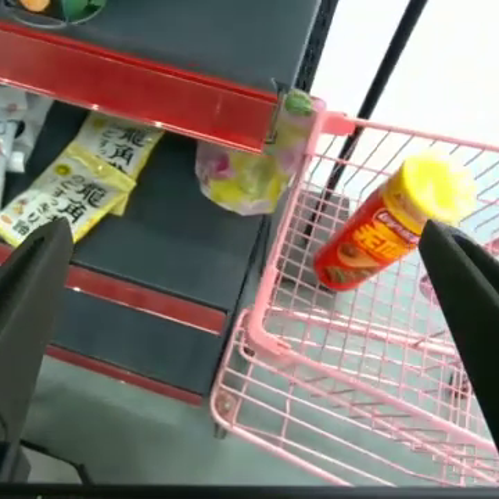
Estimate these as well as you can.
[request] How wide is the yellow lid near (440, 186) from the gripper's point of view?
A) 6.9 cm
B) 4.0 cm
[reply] A)
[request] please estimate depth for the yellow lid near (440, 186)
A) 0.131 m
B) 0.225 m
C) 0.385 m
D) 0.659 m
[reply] C)
